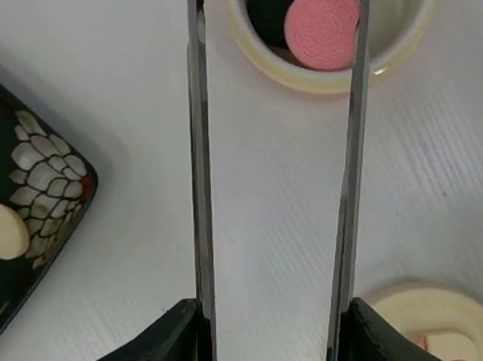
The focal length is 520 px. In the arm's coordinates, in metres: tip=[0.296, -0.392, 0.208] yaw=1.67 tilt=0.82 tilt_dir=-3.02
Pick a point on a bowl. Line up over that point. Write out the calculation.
Bowl: pixel (402, 9)
Where the gripper would land: (282, 260)
Error right in the picture ≈ 0.068 m
Error up in the picture ≈ 0.143 m
Picture right, in the arm's axes = (cos(yaw), sin(yaw)) = (cos(1.67), sin(1.67)) = (-0.099, 0.995)
Picture up, in the arm's axes = (-sin(yaw), cos(yaw)) = (-0.995, -0.099)
Move = error right · picture right + error up · picture up = 0.068 · (-0.099, 0.995) + 0.143 · (-0.995, -0.099) = (-0.149, 0.054) m
New position = tip + move = (0.296, -0.392) + (-0.149, 0.054) = (0.147, -0.338) m
Length of the move = √((-0.149)² + 0.054²) = 0.158 m
Already lined up (within 0.02 m)? 0.158 ≥ 0.02, so no
